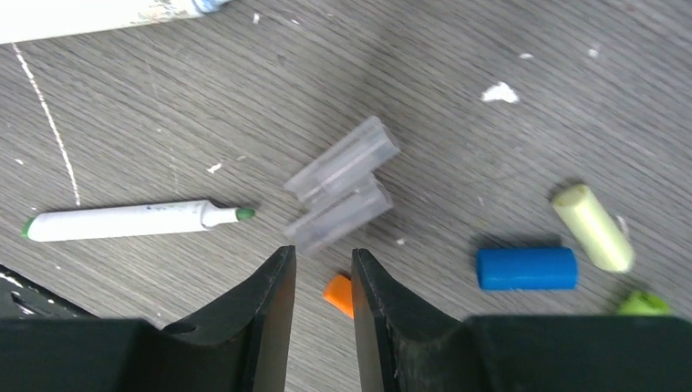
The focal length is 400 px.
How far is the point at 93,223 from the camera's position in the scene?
0.167 meters

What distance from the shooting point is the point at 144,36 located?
137 millimetres

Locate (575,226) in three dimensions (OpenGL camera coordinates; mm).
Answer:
(76, -10, -133)

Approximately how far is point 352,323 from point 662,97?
0.136 m

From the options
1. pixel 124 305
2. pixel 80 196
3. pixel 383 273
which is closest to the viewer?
pixel 383 273

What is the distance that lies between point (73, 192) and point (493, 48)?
0.583 ft

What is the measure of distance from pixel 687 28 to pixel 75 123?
0.209m

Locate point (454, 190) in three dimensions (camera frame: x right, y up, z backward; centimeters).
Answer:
(3.9, 0.2, -14.3)

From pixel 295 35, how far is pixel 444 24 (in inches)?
1.84

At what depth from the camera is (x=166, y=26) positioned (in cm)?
13.5

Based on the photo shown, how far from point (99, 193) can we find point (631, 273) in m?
0.214

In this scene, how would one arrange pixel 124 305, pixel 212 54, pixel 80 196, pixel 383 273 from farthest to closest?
pixel 124 305
pixel 80 196
pixel 212 54
pixel 383 273

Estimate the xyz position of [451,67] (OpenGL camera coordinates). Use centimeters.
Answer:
(3.3, 4.0, -12.7)

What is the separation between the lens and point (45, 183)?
170 mm

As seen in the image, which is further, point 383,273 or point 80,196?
point 80,196

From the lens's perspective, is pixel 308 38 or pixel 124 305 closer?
pixel 308 38

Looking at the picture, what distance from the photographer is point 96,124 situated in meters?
0.154

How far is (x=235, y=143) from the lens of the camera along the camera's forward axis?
0.486ft

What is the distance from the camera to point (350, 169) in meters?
0.145

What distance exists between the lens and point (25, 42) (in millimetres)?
144

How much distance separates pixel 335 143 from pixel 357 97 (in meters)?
0.018

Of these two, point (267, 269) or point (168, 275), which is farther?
point (168, 275)

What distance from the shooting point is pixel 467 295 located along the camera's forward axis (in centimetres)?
16.0
